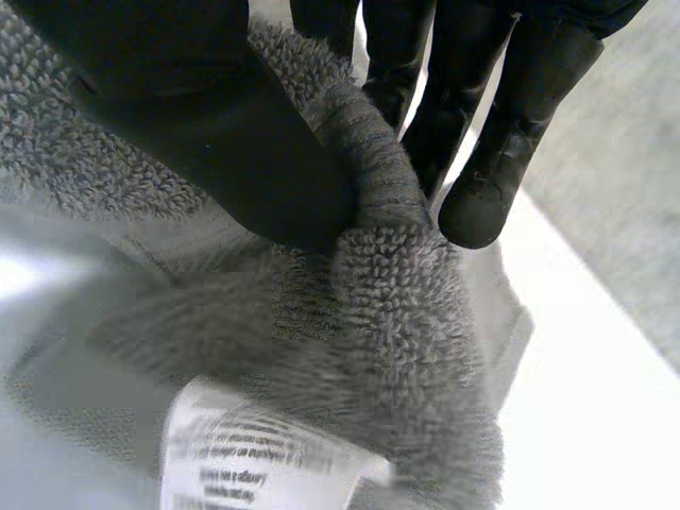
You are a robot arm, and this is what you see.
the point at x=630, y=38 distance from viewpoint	46 cm
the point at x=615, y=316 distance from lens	52 cm
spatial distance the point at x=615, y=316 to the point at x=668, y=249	10 cm
